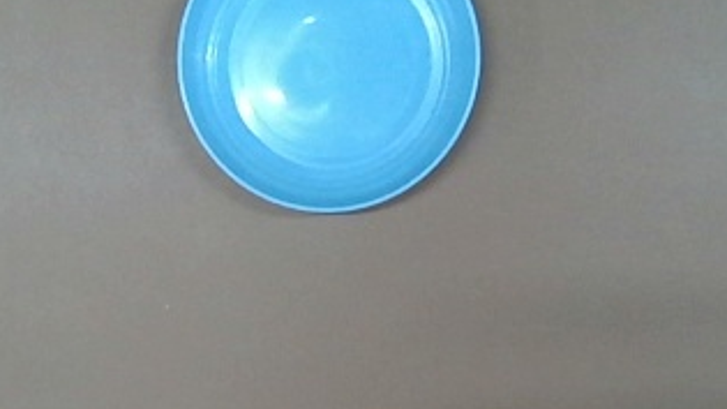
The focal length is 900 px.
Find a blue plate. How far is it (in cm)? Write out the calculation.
Position in the image: (328, 56)
Opposite edges: (176, 58), (483, 58)
Span in the image = 483 - 176 = 307 px
Real span: about 20.2 cm
Depth = focal length * real span / span in the image = 900 * 20.2 / 307 = 59.2 cm
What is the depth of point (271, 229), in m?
0.628
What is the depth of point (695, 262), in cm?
61.6
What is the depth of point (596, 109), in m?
0.606
